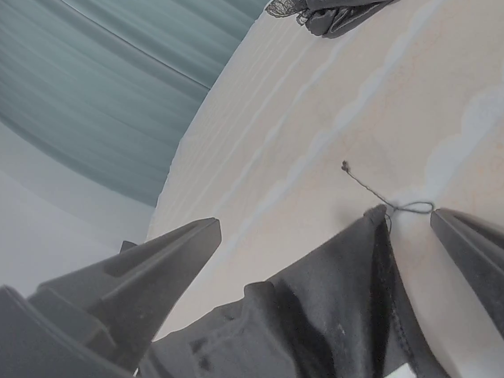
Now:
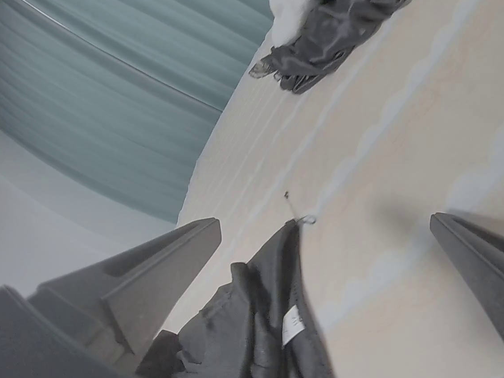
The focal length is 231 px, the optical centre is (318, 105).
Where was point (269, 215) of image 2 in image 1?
[303, 200]
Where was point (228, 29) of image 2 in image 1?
[223, 0]
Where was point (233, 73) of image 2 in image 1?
[224, 48]
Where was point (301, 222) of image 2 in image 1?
[392, 209]
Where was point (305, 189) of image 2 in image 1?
[388, 152]
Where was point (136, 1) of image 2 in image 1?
out of view
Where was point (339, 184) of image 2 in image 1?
[480, 133]
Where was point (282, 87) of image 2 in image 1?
[310, 29]
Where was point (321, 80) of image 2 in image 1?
[379, 11]
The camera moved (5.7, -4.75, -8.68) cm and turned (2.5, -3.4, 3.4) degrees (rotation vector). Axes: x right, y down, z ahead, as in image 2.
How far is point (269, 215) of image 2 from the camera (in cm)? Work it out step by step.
Same point in image 1: (303, 200)
Lens distortion: too large to triangulate
Depth ≈ 23.5 cm
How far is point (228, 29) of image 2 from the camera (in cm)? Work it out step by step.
Same point in image 1: (223, 0)
Lens distortion: too large to triangulate
Depth ≈ 146.6 cm
